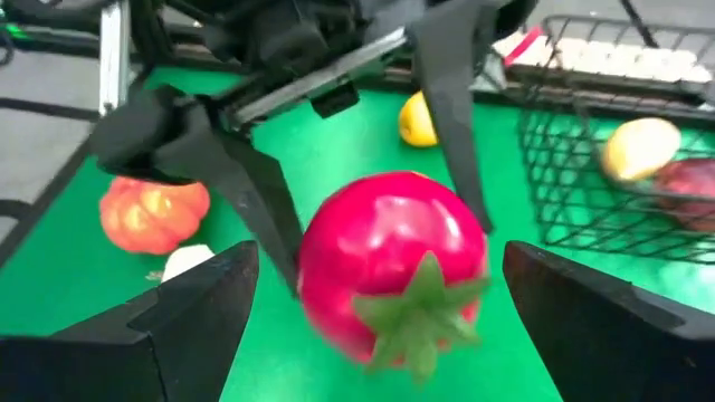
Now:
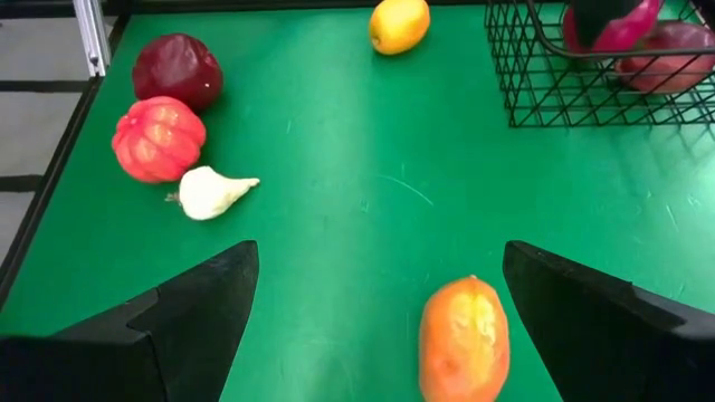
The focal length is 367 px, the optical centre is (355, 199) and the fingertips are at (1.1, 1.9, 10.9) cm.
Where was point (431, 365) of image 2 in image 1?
out of view
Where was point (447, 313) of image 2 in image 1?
out of view
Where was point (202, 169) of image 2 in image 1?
[197, 247]
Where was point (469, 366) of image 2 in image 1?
out of view
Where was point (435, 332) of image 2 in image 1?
out of view
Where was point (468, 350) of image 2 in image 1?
out of view
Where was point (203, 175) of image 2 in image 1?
[197, 253]
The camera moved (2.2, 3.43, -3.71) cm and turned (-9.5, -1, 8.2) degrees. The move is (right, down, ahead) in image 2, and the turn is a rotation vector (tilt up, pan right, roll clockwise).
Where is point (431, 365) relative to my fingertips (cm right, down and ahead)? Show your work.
Same point in image 1: out of view, so can't triangulate
Depth by eye ≈ 23.5 cm
Right of the camera = (x - centre x) · depth / focal length = (431 - 355) · 23.5 / 367 = 4.9 cm
Down from the camera = (y - centre y) · depth / focal length = (365 - 199) · 23.5 / 367 = 10.6 cm
From the fingertips = (right, down, depth) - fingertips = (4.9, 10.6, 23.5) - (1.1, 1.9, 10.9) = (3.8, 8.7, 12.6) cm
If I closed now, would that point be between the fingertips? no
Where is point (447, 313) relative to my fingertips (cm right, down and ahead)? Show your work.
Same point in image 1: out of view, so can't triangulate
Depth by eye ≈ 23.8 cm
Right of the camera = (x - centre x) · depth / focal length = (447 - 355) · 23.8 / 367 = 6.0 cm
Down from the camera = (y - centre y) · depth / focal length = (313 - 199) · 23.8 / 367 = 7.4 cm
From the fingertips = (right, down, depth) - fingertips = (6.0, 7.4, 23.8) - (1.1, 1.9, 10.9) = (4.9, 5.5, 12.9) cm
If I closed now, would that point be between the fingertips? no
